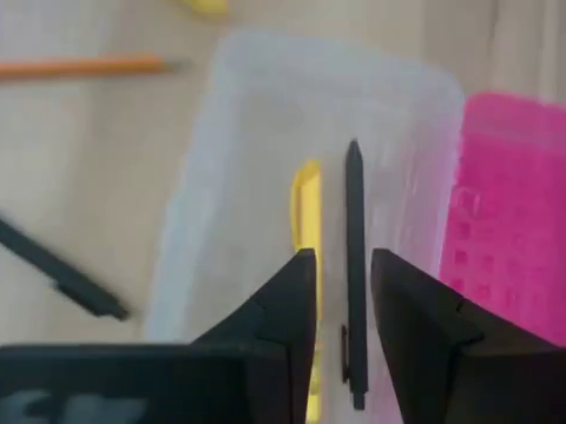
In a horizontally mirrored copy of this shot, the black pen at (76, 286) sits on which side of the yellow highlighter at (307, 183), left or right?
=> right
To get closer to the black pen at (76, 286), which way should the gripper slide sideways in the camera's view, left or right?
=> left
